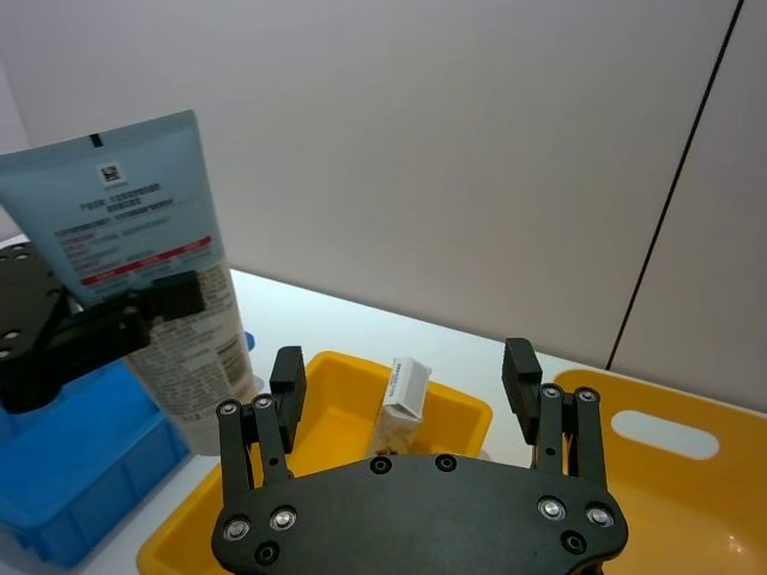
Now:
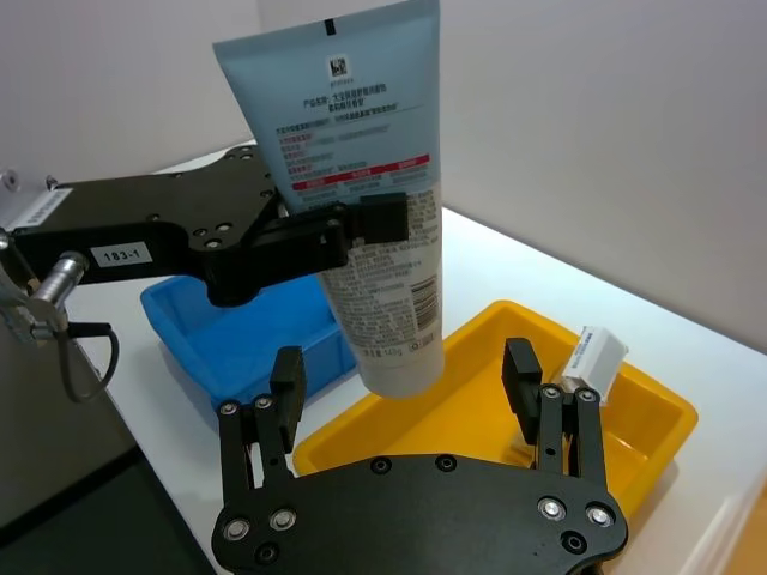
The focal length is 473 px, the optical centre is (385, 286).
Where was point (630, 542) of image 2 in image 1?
hidden
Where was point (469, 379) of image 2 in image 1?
[306, 432]
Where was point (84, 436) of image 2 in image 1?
out of view
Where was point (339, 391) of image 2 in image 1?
[177, 480]
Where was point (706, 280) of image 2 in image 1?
[478, 302]
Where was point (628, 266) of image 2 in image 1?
[421, 301]
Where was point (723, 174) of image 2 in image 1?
[470, 219]
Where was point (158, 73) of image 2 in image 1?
out of view
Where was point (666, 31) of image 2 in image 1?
[407, 117]
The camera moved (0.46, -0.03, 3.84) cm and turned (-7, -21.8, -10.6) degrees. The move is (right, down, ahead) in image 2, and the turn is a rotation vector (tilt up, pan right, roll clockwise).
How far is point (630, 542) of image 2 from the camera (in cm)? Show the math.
Match in image 1: hidden, so can't triangulate
Depth ≈ 33.6 cm
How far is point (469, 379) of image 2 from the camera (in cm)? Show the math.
Match in image 1: (306, 432)
Lens distortion: small
With the camera's turn undone = (306, 432) rotated by (7, 21.8, 10.6) degrees = (467, 371)
Parallax in y = 371 − 379 = -8 px, too small to triangulate
Depth ≈ 44.3 cm
